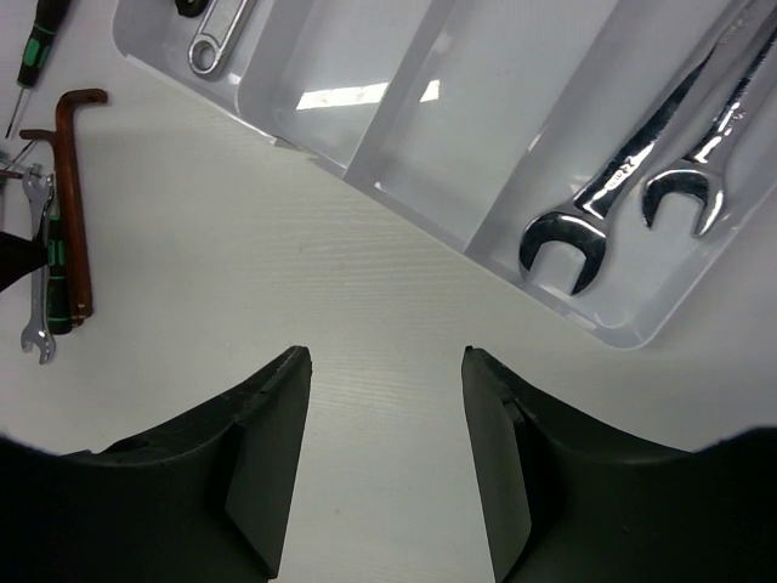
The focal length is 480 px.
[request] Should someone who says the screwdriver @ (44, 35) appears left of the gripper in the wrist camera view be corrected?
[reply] No.
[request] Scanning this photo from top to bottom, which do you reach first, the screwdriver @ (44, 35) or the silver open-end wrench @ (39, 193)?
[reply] The screwdriver.
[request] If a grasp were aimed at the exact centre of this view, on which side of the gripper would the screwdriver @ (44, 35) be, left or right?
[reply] Left.
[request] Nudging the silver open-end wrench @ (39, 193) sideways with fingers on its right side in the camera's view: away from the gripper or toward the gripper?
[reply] Away from the gripper.
